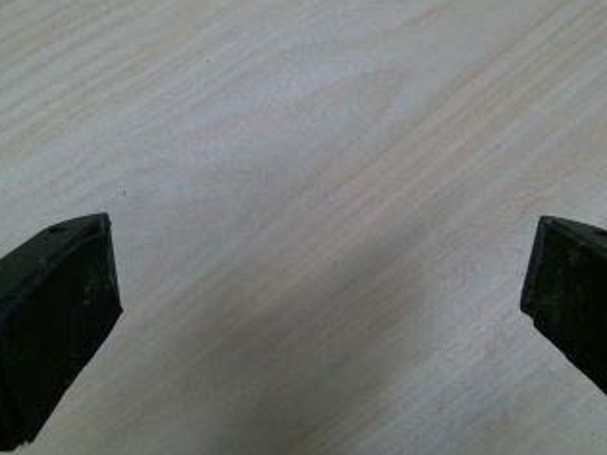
I need the actual distance from the spot at (386, 338) to the spot at (390, 328), not the on-screen one.
0.3 cm
Does the spot at (390, 328) sit beyond the 6.7 cm mark from the camera?
yes
Work out how far the spot at (54, 238) is from the camera's viewpoint.
7.5 cm
Distance from camera to the spot at (220, 292): does it exceed 32 cm?
no
What's the distance to the spot at (365, 297) from the camera position?
13.2 cm
